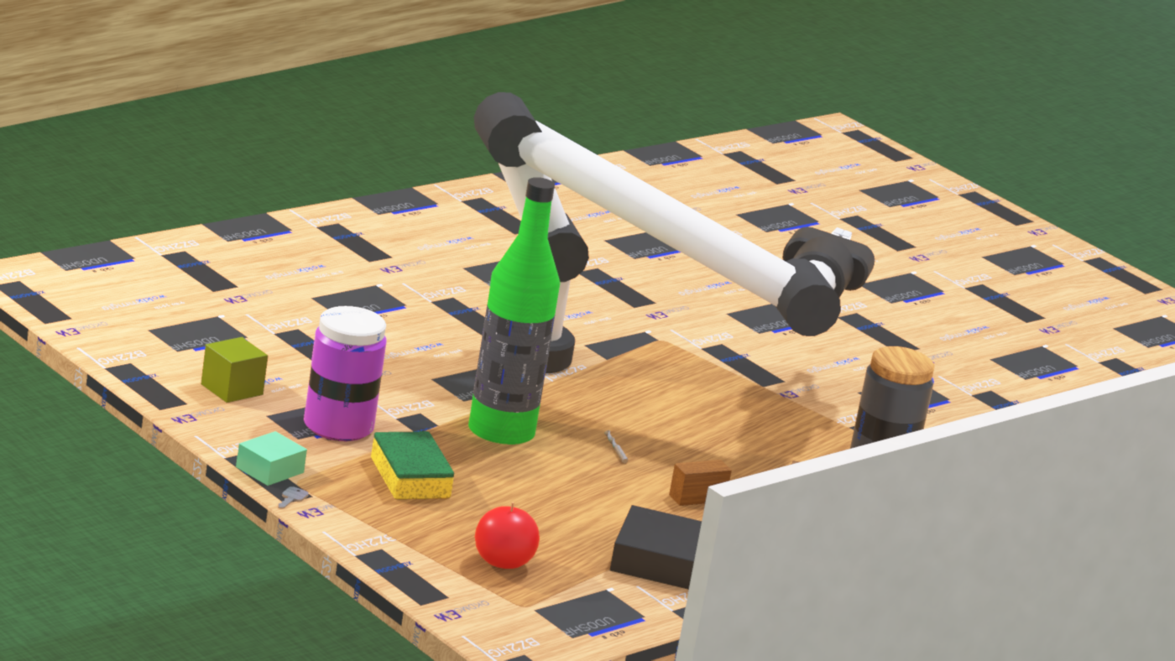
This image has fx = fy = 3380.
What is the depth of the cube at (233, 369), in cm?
385.5
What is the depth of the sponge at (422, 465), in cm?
374.5
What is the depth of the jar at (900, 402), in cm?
378.4
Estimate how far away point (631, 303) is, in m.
4.166
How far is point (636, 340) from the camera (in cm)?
406.7
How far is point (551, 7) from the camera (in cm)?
723.4
